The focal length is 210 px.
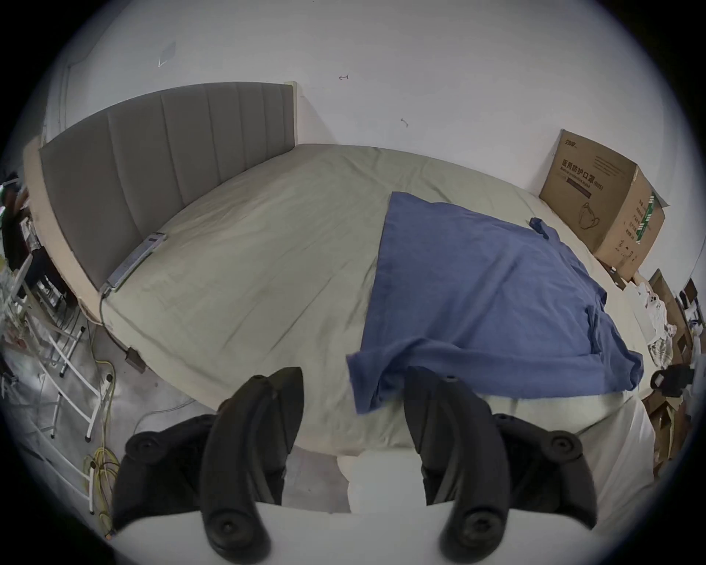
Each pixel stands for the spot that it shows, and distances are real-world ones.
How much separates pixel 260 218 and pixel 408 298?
1.039ft

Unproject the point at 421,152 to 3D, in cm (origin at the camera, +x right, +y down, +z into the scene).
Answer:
(36.6, -70.2, 94.2)

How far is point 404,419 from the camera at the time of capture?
0.529 ft

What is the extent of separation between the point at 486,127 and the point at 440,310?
3.779 ft

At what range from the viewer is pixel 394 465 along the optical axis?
0.135 m

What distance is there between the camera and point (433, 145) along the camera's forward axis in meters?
0.901

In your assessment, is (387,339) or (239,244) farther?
(239,244)

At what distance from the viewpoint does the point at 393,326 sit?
0.222m

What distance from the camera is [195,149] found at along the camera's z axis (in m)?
0.393

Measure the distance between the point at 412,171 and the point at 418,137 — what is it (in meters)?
0.456

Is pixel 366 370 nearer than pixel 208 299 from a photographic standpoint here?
Yes

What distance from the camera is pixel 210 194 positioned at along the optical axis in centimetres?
48.3

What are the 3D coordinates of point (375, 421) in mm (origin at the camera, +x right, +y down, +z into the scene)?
(20, 123, 159)

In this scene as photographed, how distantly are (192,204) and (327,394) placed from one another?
59.5 centimetres

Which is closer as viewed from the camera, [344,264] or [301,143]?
[344,264]

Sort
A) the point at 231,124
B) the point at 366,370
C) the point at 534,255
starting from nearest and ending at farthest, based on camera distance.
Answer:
the point at 366,370 < the point at 534,255 < the point at 231,124

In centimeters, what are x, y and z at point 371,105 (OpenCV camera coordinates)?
(9.4, -90.7, 81.3)

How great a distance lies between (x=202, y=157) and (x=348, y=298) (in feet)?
1.996

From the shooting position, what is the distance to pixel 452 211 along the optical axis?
448 millimetres

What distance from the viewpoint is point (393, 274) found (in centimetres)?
28.1

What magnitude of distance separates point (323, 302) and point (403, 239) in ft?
0.611

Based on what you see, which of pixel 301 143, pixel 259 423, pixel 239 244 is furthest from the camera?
pixel 301 143

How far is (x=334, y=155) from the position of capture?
76.9 cm
